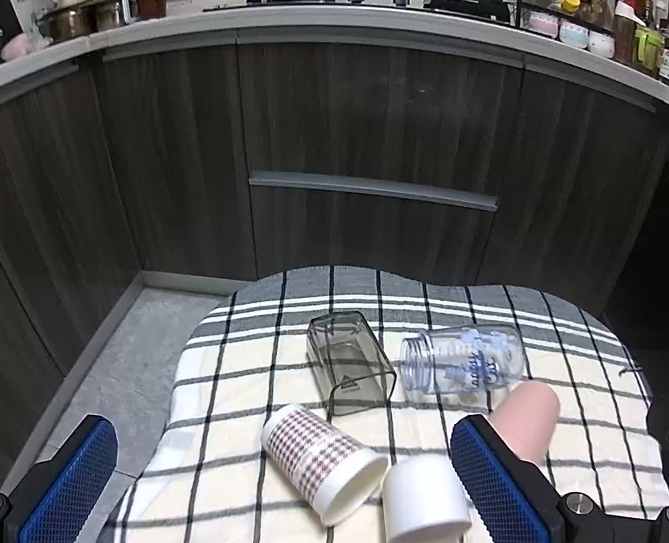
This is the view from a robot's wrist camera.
1. what depth is the drawer handle at (370, 191) at
Around 924mm.
2. Hey, which is nearer the camera, the smoky square cup at (350, 362) or the surface at (132, 335)?
Looks like the smoky square cup at (350, 362).
3. What's the 3D distance the pink cup at (529, 419) to the smoky square cup at (350, 362)?
Roughly 181mm in a straight line.
4. Estimate depth: the pink cup at (529, 419).
I'd estimate 312mm.
5. Distance from camera to the surface at (49, 161) minus distance to the houndstooth-patterned cup at (322, 462): what is it?
Looks like 423mm.
6. Along the viewing direction, how far away is the surface at (235, 220)?
Its depth is about 1023mm.
7. Depth estimate for the surface at (135, 2), please.
Around 991mm.
8. Give me the direct distance from the houndstooth-patterned cup at (322, 462) to the drawer handle at (370, 191).
729mm or so.
